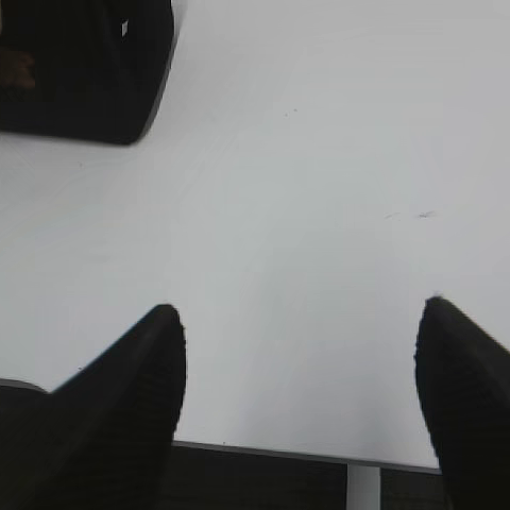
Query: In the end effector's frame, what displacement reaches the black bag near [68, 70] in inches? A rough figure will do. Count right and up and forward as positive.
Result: -6, 1, 12
